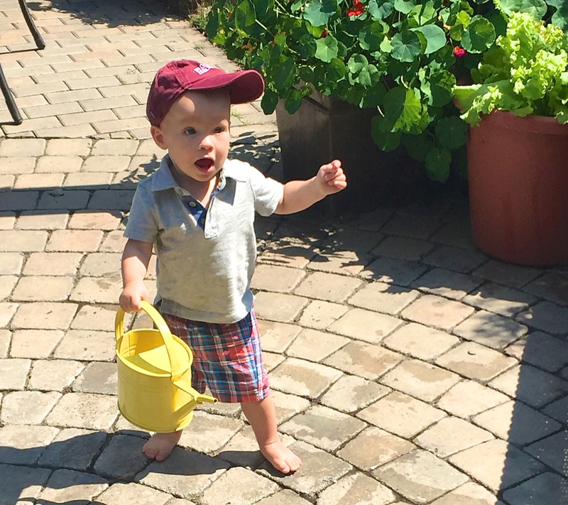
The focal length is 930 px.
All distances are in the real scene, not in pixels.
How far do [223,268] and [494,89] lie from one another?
6.06 ft

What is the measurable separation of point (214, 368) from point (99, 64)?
5073mm

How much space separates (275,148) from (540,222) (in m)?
2.09

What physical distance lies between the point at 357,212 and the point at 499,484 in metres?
2.28

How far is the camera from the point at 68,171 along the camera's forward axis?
5730mm

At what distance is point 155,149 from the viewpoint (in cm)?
604

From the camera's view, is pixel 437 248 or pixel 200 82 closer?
pixel 200 82

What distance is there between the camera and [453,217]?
5023 millimetres

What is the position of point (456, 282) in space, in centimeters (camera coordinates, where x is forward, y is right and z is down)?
(440, 82, 14)

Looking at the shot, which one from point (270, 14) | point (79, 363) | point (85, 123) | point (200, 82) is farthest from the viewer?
point (85, 123)

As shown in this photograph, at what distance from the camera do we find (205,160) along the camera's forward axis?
283 cm

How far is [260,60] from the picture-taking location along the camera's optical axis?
15.5 feet

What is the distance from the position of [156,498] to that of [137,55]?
5.40 m

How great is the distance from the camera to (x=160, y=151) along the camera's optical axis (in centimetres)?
607

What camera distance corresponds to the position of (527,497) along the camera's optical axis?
3.03 metres

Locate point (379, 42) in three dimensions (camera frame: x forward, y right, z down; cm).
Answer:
(446, 46, -100)

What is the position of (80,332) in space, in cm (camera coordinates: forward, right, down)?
(413, -90, 35)

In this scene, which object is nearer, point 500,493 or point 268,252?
point 500,493

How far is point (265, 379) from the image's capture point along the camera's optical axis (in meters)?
3.15

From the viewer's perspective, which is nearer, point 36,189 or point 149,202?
point 149,202

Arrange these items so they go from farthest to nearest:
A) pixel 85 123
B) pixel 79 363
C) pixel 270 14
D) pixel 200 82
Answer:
pixel 85 123
pixel 270 14
pixel 79 363
pixel 200 82

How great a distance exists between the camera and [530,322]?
159 inches

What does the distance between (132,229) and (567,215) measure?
234 centimetres
